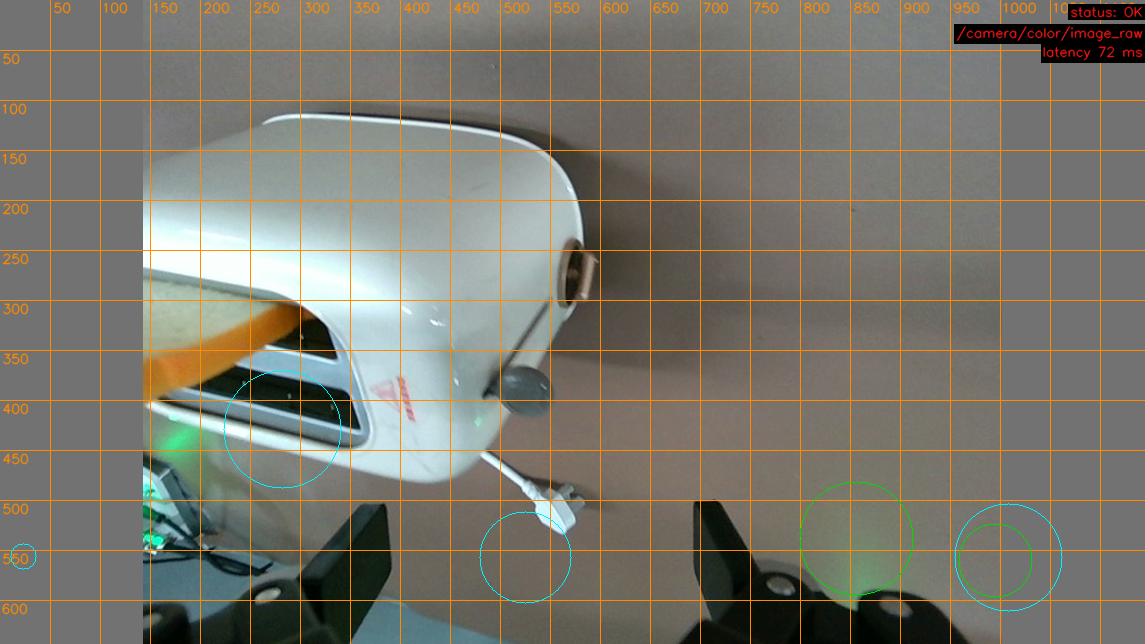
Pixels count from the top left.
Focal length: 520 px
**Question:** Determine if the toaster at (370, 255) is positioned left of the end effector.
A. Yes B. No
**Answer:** A. Yes

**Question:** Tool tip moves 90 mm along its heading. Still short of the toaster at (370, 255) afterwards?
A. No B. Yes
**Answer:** A. No

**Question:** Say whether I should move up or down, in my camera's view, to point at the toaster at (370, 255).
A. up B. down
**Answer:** A. up

